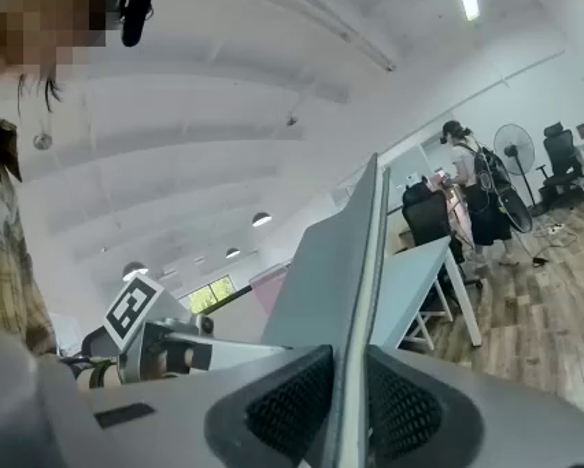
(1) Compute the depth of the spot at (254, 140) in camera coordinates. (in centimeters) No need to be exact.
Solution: approx. 417 centimeters
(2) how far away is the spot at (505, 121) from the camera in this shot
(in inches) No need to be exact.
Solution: approx. 73 inches
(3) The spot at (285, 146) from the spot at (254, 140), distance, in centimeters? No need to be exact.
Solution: approx. 88 centimeters
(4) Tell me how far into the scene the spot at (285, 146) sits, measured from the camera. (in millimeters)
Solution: approx. 4766 millimeters
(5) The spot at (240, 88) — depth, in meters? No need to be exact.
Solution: approx. 2.87 meters
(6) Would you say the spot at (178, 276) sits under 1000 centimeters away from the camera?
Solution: yes
